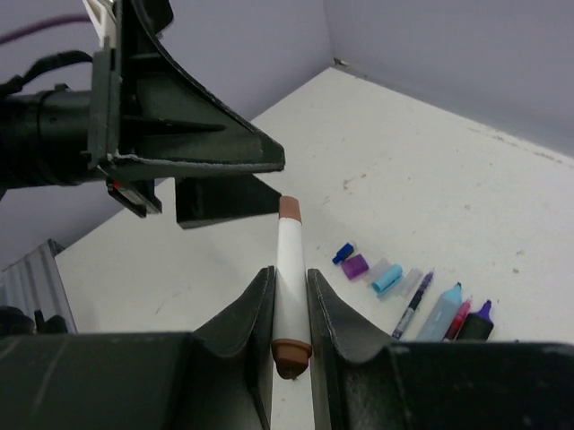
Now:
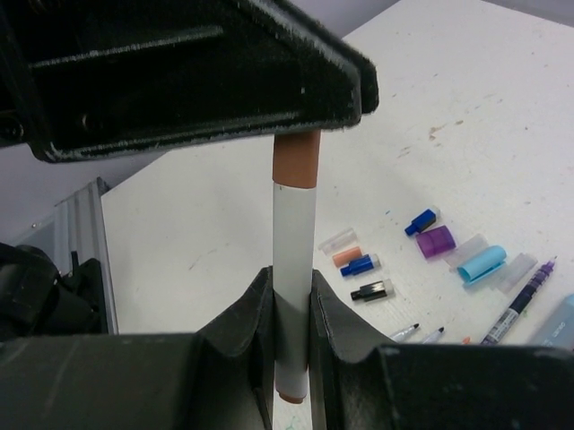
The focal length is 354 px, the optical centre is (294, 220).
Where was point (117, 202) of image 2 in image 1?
[73, 261]
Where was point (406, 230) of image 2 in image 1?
[333, 260]
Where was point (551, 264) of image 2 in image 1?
[431, 273]
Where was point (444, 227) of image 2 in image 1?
[359, 255]
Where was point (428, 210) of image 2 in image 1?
[347, 244]
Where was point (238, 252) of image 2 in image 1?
[199, 292]
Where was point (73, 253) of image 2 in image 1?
[37, 311]
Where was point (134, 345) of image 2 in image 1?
on the gripper
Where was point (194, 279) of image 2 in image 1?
[161, 320]
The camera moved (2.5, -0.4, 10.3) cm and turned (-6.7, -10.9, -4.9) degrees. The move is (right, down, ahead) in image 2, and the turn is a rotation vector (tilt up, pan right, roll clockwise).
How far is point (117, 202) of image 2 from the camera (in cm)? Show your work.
In image 1: (73, 261)
Lens distortion: small
Corrected for the turn = (73, 261) rotated by (6.7, 10.9, 4.9) degrees = (157, 203)
Shift in x = 157 - 117 = 40 px
Pixels from centre = 157 - 294 = -137 px
Depth = (focal length * move right - pixels from centre * move ahead) / shift = (354 * 2.5 - (-137) * 10.3) / 40 = (885 - (-1411.1)) / 40 = 2296.1 / 40 = 57.4 cm
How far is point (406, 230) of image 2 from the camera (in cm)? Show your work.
In image 1: (333, 260)
Lens distortion: small
Corrected for the turn = (333, 260) rotated by (6.7, 10.9, 4.9) degrees = (401, 225)
Shift in x = 401 - 406 = -5 px, too small to triangulate
Depth ~ 36.3 cm
